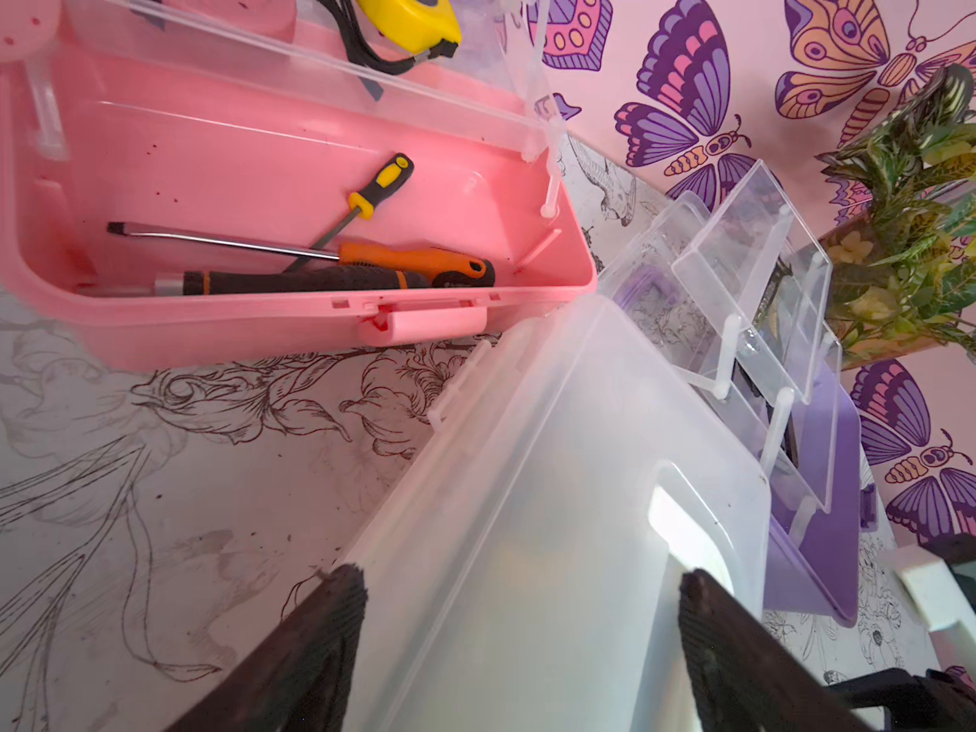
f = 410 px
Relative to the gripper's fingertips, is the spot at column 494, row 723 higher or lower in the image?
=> lower
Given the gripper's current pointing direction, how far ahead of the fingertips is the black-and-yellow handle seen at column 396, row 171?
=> 24.2 centimeters
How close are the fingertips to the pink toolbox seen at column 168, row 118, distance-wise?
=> 29.3 centimeters
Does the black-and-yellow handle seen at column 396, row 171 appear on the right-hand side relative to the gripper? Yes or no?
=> no
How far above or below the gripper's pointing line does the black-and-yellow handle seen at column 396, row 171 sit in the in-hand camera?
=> 6.8 centimeters up
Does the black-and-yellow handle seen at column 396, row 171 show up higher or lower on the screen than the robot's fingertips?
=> higher
